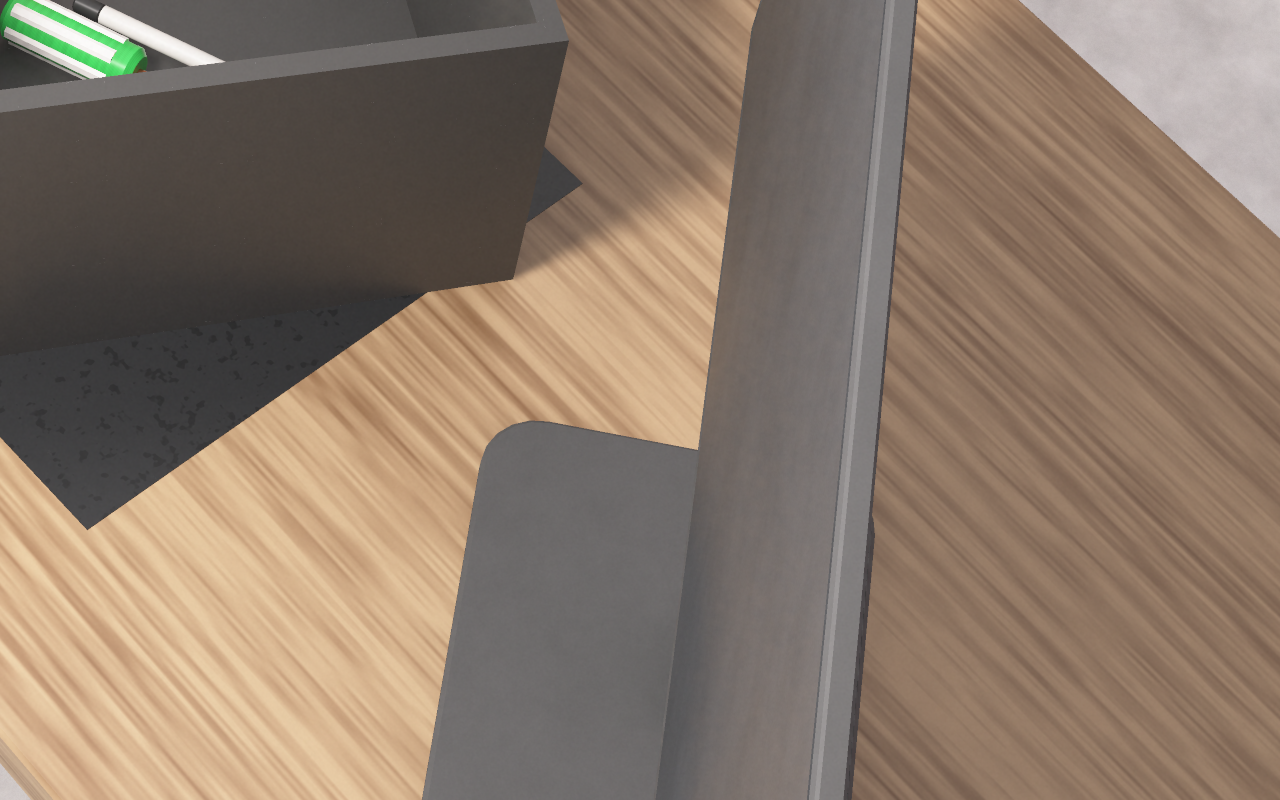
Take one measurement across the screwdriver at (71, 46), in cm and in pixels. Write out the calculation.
Actual size ≈ 2.4 cm
Opposite edges: (61, 68), (85, 18)
Size in pixels = √((85 - 61)² + (68 - 18)²) = 55 px
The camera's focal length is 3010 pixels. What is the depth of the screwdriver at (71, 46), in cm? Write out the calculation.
Distance from the camera = focal length · actual size / size in pixels = 3010 · 2.4 / 55 = 131.3 cm
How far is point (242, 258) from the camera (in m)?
1.25
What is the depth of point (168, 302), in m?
1.26
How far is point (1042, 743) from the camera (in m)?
1.25
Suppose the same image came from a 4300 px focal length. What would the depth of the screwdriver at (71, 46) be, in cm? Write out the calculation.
Distance from the camera = focal length · actual size / size in pixels = 4300 · 2.4 / 55 = 187.6 cm
